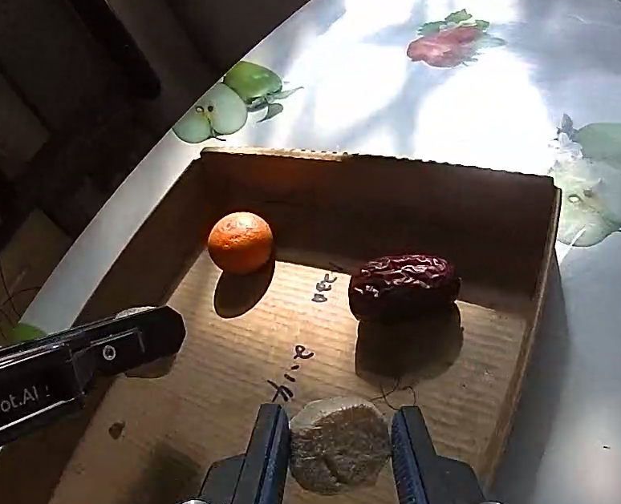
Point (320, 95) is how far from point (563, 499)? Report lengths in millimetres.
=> 299
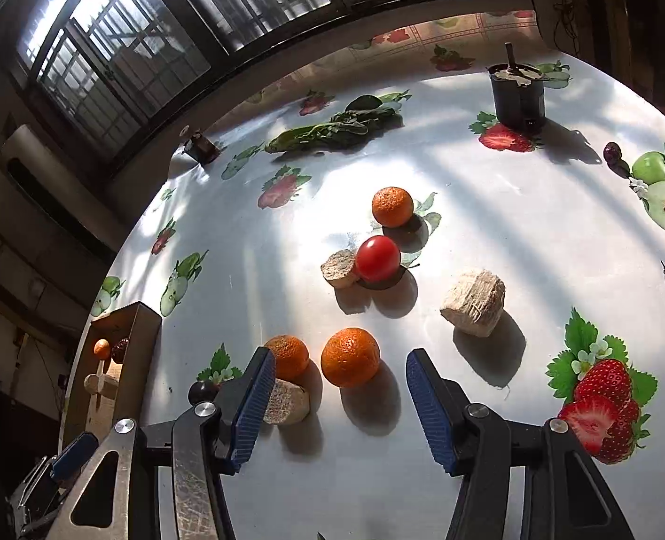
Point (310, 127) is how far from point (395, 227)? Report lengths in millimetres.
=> 225
